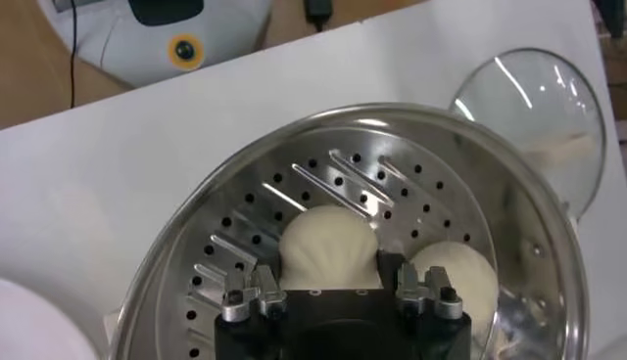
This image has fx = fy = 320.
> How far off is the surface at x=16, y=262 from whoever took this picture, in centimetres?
32.4 cm
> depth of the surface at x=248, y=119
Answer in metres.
0.375 m
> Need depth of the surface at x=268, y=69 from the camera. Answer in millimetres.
379 mm
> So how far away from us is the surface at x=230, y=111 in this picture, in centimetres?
37.0 cm
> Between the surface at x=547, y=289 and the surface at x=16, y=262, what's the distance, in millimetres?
485 mm
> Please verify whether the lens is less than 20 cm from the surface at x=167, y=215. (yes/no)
no
